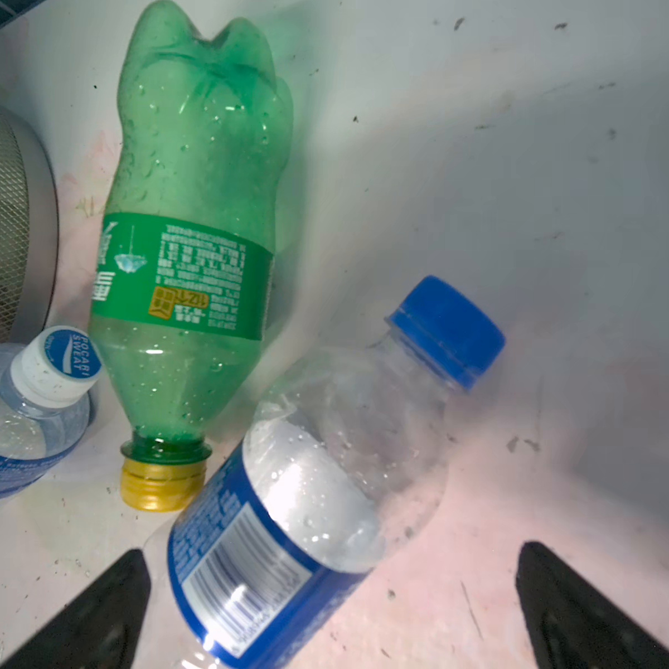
What is the fingertip distance to the blue-capped bottle at (306, 522), in centimetres?
-> 1.1 centimeters
